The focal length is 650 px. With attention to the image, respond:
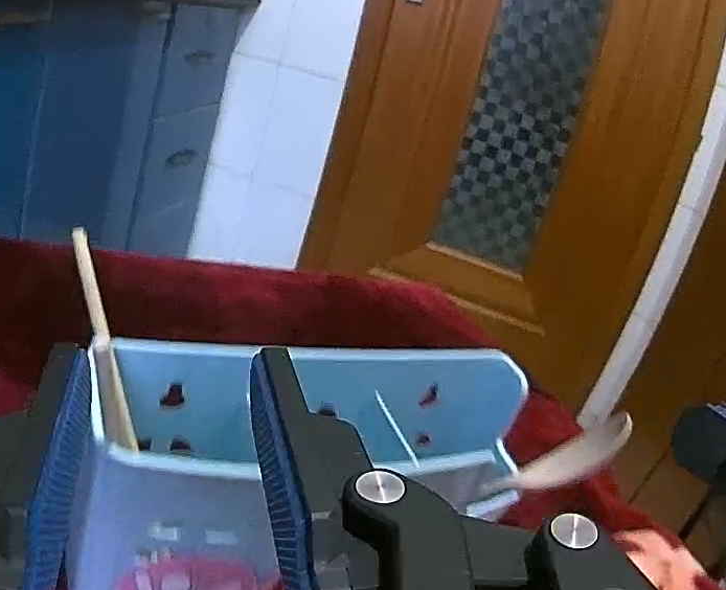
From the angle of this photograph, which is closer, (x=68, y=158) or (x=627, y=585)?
(x=627, y=585)

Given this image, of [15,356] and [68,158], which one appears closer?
[15,356]

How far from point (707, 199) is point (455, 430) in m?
1.345

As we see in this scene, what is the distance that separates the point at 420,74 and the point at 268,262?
2.039 ft

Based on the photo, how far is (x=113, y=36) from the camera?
2.998ft

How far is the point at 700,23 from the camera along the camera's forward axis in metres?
1.285

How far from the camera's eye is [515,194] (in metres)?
1.531

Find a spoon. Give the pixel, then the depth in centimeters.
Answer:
(573, 459), 27.1 centimeters

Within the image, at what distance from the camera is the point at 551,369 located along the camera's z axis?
1.662m

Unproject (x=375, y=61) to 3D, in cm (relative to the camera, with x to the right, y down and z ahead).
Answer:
(4.4, -53.6, 144.6)

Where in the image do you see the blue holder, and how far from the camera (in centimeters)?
(168, 537), 20.0 centimeters

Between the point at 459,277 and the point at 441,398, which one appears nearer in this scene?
the point at 441,398

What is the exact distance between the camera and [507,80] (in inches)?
56.22

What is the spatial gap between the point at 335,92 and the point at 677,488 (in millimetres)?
1164

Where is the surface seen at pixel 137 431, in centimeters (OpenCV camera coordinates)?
(-8.7, 5.6, 24.4)

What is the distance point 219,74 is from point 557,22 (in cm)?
81.6

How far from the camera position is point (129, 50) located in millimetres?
984

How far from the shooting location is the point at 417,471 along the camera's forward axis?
221 mm

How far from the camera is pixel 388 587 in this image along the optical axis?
0.232ft
